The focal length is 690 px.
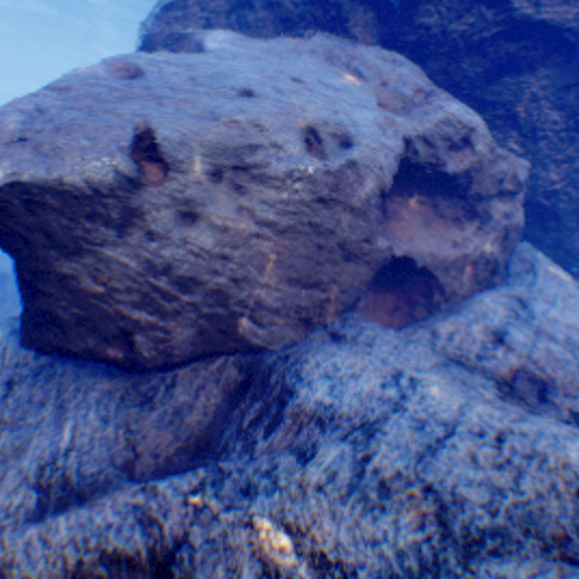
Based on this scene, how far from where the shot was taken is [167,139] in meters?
3.55

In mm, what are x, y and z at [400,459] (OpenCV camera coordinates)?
(416, 583, 2751)

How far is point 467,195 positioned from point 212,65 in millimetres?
2083

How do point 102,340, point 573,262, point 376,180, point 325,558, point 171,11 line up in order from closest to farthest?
point 325,558 < point 102,340 < point 376,180 < point 171,11 < point 573,262

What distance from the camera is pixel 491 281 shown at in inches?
203

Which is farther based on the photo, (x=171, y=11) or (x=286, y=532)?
(x=171, y=11)

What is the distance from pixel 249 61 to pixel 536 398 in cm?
268

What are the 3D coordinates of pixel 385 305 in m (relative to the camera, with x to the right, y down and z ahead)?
(0.67, 0.06, 4.90)

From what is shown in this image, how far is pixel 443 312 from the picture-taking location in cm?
470

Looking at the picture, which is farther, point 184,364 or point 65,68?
point 65,68

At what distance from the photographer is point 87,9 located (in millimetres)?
32825

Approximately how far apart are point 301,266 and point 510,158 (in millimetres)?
2310

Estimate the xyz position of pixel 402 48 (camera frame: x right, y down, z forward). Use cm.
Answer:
(96, -204, 550)

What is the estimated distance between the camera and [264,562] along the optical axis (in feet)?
8.43

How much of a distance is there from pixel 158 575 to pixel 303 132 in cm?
232

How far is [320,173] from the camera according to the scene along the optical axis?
12.8 feet

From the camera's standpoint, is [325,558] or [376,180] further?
[376,180]

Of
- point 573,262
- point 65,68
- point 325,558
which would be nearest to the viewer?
point 325,558

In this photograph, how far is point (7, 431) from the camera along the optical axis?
137 inches

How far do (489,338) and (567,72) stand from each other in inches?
107

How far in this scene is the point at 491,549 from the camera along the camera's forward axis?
7.94 ft

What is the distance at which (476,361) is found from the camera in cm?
395

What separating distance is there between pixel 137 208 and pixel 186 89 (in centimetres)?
86
